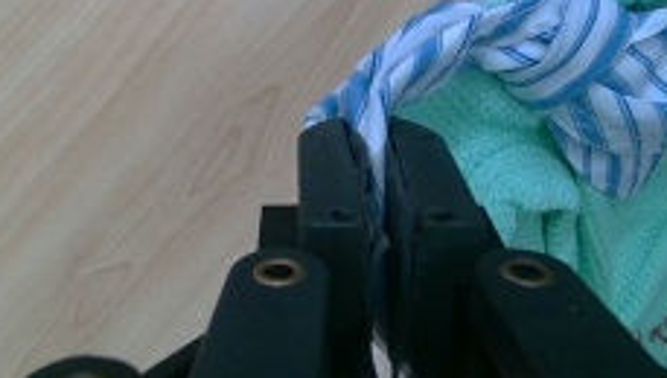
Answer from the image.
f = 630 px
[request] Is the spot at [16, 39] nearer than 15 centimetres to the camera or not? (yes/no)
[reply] No.
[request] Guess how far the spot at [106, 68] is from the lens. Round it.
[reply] 29 centimetres.
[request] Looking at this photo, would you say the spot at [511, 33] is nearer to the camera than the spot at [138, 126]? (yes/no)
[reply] Yes.
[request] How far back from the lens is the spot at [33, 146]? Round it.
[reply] 28 centimetres.
